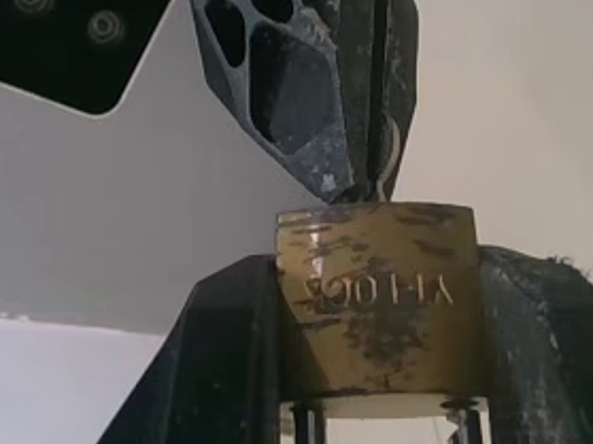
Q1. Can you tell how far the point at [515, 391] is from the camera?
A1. roughly 8.2 centimetres

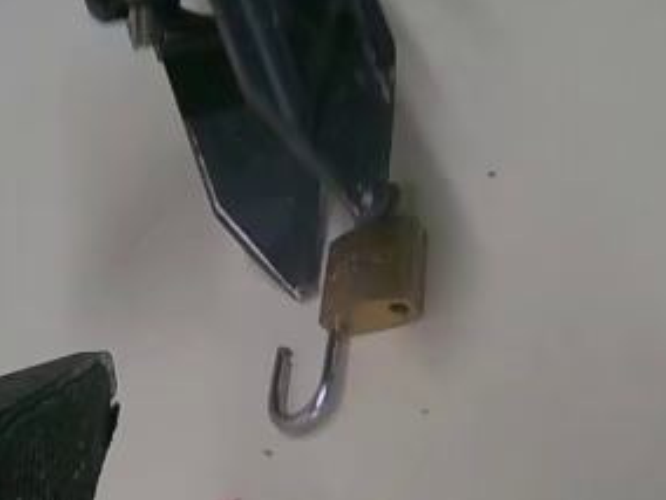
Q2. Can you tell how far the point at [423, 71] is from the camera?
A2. roughly 22.7 centimetres

